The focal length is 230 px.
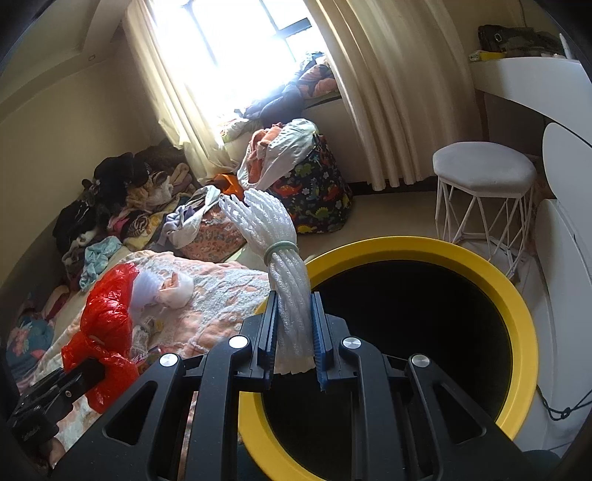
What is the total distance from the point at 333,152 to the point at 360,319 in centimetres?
121.7

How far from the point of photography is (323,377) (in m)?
0.06

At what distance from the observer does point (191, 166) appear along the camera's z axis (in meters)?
1.72

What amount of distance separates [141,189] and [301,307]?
1838 mm

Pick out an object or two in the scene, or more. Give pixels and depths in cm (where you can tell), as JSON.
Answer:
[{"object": "bin", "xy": [518, 296]}, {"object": "white stool", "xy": [485, 178], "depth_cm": 39.7}, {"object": "laundry bag", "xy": [315, 185], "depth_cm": 110.3}, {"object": "red plastic bag", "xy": [107, 326], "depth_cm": 11.4}]

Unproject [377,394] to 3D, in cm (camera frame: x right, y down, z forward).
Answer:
(2.4, 4.4, 5.2)

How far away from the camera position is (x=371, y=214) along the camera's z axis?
1236 mm

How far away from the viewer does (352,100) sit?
910mm

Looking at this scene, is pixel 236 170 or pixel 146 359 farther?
pixel 236 170

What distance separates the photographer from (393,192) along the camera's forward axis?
1293 mm

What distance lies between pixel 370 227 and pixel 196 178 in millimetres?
1468

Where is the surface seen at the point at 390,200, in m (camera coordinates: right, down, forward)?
(0.571, -0.255, 1.259)

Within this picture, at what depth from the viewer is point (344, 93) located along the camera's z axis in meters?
0.92

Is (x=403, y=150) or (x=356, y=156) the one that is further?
(x=356, y=156)

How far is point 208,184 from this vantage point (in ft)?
5.59

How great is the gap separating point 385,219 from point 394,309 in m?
0.99

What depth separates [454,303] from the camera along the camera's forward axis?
20.6 centimetres

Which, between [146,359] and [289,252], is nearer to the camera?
[289,252]
